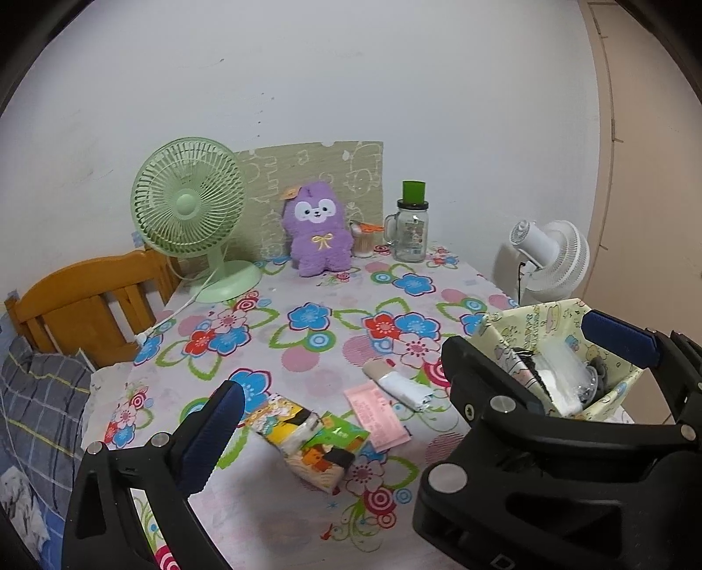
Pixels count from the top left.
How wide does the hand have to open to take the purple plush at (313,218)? Approx. 11.9 centimeters.
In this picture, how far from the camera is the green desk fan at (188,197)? Approx. 34.2 centimeters.
